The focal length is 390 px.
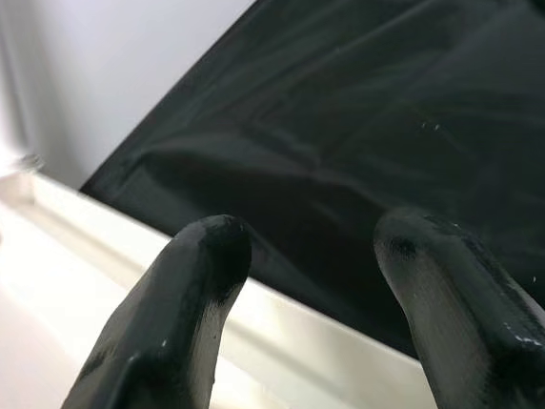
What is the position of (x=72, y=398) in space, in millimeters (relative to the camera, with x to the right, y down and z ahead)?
(-31, 30, 61)

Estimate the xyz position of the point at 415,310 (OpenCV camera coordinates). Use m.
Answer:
(0.031, 0.022, 0.082)

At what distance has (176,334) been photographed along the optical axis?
0.196ft

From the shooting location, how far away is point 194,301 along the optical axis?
0.214 feet

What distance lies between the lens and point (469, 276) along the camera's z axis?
6.4 centimetres

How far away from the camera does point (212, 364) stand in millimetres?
76

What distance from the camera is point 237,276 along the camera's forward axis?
0.293 ft

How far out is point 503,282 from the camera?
0.210ft

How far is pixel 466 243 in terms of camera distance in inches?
2.86

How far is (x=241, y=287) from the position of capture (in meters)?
0.096

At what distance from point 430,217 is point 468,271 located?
2.4 cm

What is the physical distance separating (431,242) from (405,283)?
1.4 cm

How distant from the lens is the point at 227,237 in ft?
0.279

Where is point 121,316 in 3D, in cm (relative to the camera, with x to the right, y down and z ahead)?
(-2.5, 1.8, 6.5)
